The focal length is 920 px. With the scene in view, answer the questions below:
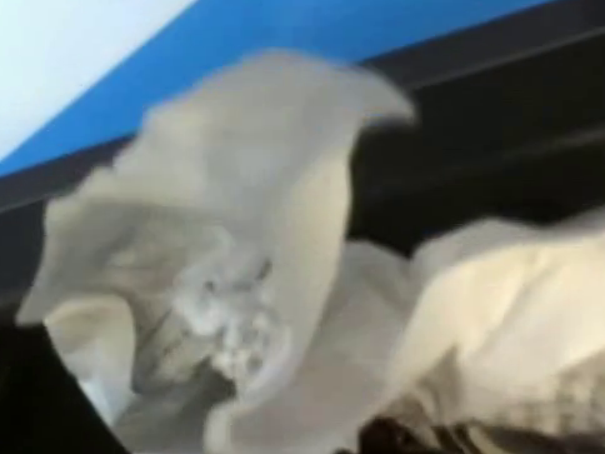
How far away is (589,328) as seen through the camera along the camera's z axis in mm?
126

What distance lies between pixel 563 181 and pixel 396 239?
0.074 ft

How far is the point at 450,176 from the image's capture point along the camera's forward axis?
12.6 cm

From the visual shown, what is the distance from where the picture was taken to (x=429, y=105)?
131 mm

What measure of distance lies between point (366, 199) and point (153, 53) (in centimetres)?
4.7

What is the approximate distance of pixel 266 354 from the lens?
0.425ft

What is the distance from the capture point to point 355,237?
0.436 feet

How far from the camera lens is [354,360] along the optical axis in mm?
129

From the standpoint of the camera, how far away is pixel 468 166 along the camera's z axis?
4.94 inches

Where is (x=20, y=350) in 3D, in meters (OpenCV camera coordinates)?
(-0.046, 0.020, 0.146)

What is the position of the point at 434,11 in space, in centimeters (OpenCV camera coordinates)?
(1.8, -3.0, 13.8)

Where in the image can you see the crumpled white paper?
(469, 322)

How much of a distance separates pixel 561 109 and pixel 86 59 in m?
0.076

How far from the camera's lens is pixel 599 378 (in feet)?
0.438

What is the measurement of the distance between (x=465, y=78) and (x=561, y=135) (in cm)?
1.6
